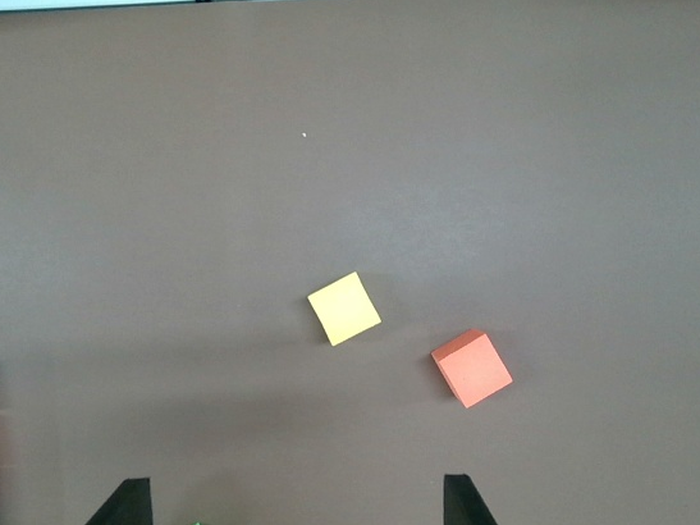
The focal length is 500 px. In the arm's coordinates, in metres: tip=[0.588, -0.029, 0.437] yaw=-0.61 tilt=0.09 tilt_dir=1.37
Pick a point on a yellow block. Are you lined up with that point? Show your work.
Yellow block: at (346, 311)
Where the gripper would land: (331, 340)
Gap right in the picture ≈ 0.017 m
Gap up in the picture ≈ 0.038 m
Picture right, in the arm's axes = (cos(yaw), sin(yaw)) = (cos(-0.61), sin(-0.61)) = (0.820, -0.573)
Picture up, in the arm's axes = (-sin(yaw), cos(yaw)) = (0.573, 0.820)
Move = gap right × picture right + gap up × picture up = 0.017 × (0.820, -0.573) + 0.038 × (0.573, 0.820) = (0.036, 0.021) m
New position = tip + move = (0.588, -0.029) + (0.036, 0.021) = (0.624, -0.008) m
Length of the move = √(0.036² + 0.021²) = 0.042 m
Lined up (within 0.02 m)? 0.042 ≥ 0.02, so no
